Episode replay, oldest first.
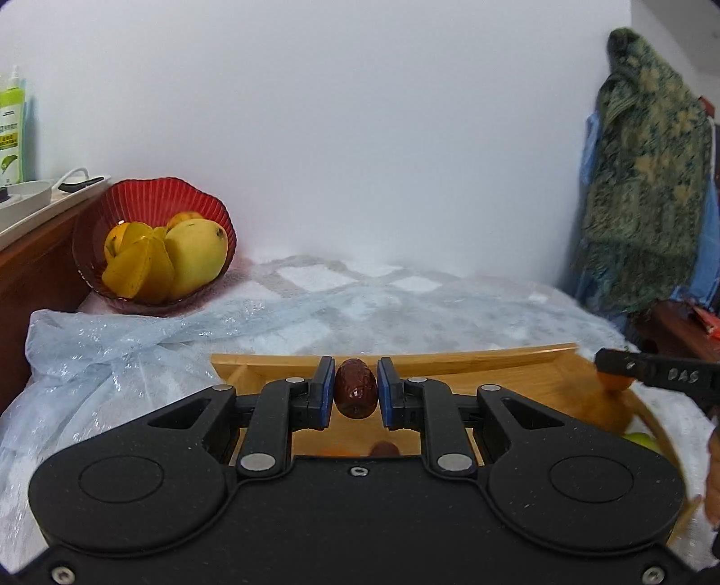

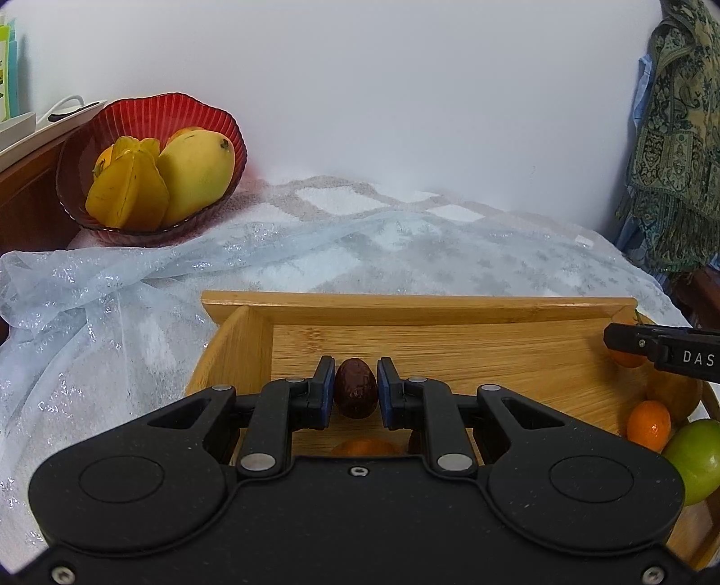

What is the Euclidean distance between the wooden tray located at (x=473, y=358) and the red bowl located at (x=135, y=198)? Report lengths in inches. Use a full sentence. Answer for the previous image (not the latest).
Going straight from the wooden tray located at (x=473, y=358) to the red bowl located at (x=135, y=198) covers 18.7 inches.
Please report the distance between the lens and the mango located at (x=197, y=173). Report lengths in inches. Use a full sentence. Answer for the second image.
The distance between the lens and the mango located at (x=197, y=173) is 10.4 inches.
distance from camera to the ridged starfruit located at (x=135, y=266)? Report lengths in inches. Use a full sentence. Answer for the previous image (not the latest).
Measured from the camera, the ridged starfruit located at (x=135, y=266) is 11.0 inches away.
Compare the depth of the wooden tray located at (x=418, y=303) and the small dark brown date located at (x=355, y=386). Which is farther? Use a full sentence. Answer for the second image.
Given the wooden tray located at (x=418, y=303) and the small dark brown date located at (x=355, y=386), the farther one from the lens is the wooden tray.
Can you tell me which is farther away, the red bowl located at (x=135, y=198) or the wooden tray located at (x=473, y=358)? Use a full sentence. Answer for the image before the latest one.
Of the pair the red bowl located at (x=135, y=198) and the wooden tray located at (x=473, y=358), the one farther out is the red bowl.
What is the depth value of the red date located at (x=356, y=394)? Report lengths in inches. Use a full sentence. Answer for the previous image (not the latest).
Looking through the camera, the red date located at (x=356, y=394) is about 5.0 inches away.
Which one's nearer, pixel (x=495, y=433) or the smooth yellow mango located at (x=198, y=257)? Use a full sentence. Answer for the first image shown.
Between pixel (x=495, y=433) and the smooth yellow mango located at (x=198, y=257), the one more in the foreground is pixel (x=495, y=433).
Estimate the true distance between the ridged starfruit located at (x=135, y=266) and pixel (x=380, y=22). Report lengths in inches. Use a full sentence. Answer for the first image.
The straight-line distance between the ridged starfruit located at (x=135, y=266) and pixel (x=380, y=22) is 19.1 inches.
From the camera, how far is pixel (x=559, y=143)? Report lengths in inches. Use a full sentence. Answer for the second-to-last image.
As far as I can tell, pixel (x=559, y=143) is 22.0 inches from the camera.
